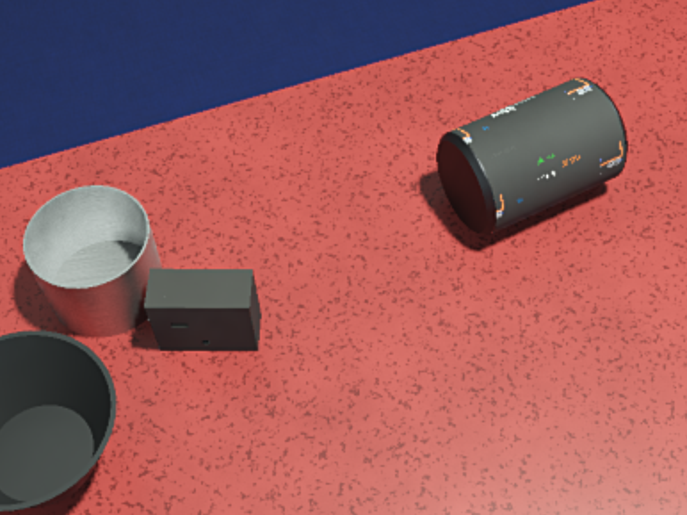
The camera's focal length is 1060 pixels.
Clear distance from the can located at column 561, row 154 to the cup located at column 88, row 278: 0.200 m
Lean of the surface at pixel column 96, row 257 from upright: 90°
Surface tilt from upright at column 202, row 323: 0°
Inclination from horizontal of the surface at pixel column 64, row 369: 66°
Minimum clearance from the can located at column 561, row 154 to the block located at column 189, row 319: 0.154 m
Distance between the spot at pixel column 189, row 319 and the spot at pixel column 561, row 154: 0.262 m
